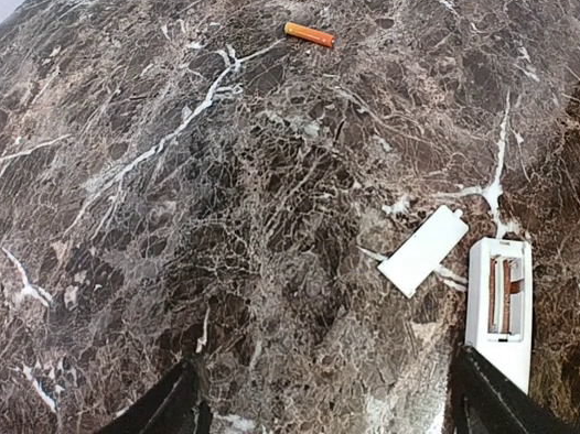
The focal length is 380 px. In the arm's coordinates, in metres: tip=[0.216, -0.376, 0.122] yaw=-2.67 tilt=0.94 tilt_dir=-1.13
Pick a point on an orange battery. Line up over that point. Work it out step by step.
Orange battery: pixel (299, 31)
Spot straight below the gripper: (322, 369)
Error right in the picture ≈ -0.018 m
Error up in the picture ≈ 0.251 m
Picture right, in the arm's axes = (cos(yaw), sin(yaw)) = (cos(-2.67), sin(-2.67)) = (-0.891, -0.454)
Picture up, in the arm's axes = (-sin(yaw), cos(yaw)) = (0.454, -0.891)
Move = error right · picture right + error up · picture up = -0.018 · (-0.891, -0.454) + 0.251 · (0.454, -0.891) = (0.130, -0.215) m
Goal = tip + move = (0.216, -0.376) + (0.130, -0.215) = (0.346, -0.591) m
Distance to move = √(0.130² + (-0.215)²) = 0.251 m
Lined up before moving (within 0.02 m)? 0.251 ≥ 0.02, so no
